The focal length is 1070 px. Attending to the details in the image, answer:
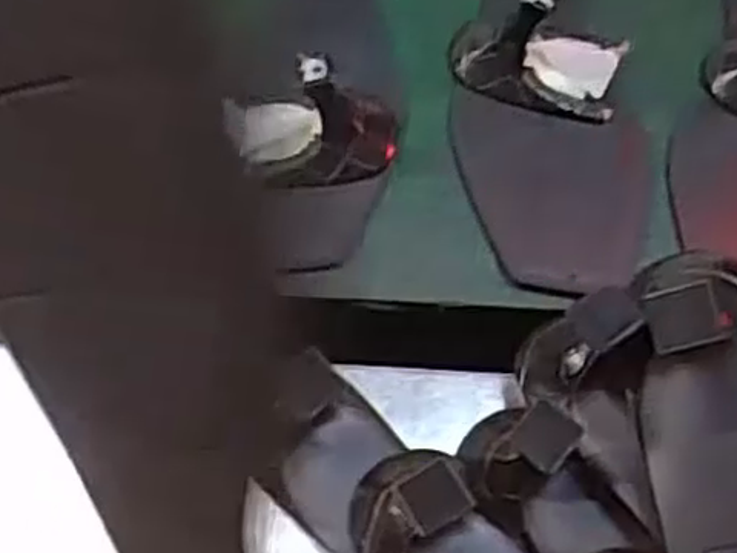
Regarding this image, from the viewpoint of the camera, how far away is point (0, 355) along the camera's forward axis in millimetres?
439

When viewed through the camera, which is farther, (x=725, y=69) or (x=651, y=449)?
(x=725, y=69)

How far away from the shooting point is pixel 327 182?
475 mm

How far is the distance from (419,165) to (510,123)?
0.166ft

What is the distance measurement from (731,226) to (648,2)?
132 millimetres

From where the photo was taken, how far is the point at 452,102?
0.504 meters

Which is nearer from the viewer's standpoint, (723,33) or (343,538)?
(343,538)

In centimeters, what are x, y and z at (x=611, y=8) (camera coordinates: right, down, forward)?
(12.0, -13.2, 53.4)

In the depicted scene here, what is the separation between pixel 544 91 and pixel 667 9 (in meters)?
0.089

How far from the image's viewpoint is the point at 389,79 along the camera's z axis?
50.6cm

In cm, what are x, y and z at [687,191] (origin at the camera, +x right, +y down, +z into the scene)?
(14.3, -3.8, 48.3)

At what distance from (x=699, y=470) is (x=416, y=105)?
22.5 cm

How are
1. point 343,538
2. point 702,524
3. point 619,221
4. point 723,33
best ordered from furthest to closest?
point 723,33
point 619,221
point 343,538
point 702,524

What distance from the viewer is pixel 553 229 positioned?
1.571ft

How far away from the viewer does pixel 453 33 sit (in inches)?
20.44

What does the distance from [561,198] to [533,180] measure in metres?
0.016

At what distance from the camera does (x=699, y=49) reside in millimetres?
522

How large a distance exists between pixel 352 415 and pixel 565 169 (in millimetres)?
166

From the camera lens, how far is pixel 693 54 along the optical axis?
52.1cm

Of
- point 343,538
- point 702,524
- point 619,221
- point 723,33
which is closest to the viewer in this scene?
point 702,524

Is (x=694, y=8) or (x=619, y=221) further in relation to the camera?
(x=694, y=8)

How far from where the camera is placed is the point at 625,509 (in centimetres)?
36.6

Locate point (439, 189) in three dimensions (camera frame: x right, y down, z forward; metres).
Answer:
(0.032, -0.039, 0.480)
